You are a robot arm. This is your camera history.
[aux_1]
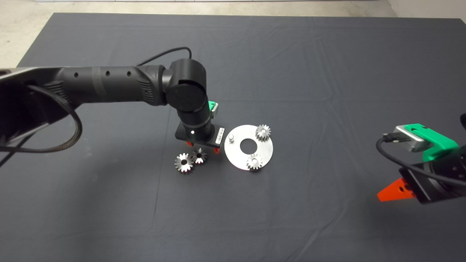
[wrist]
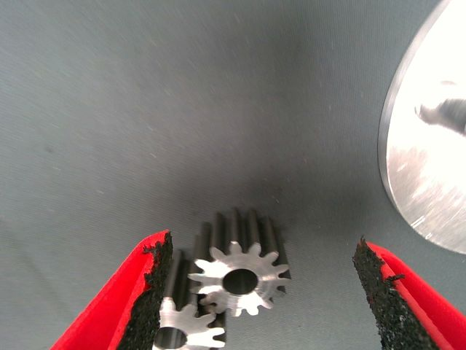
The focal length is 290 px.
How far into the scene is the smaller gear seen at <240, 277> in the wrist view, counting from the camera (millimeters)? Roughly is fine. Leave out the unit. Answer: 123
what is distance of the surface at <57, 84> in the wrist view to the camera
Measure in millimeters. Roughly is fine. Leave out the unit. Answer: 105
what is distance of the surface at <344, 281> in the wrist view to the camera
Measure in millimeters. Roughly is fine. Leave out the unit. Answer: 158
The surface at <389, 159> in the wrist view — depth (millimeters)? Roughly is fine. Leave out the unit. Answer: 121
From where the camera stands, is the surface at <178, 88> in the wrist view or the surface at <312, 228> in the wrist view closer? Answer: surface at <178, 88> in the wrist view
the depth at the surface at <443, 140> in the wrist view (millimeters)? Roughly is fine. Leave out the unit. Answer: 117
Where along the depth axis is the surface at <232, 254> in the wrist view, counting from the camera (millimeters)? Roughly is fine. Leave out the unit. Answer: 113
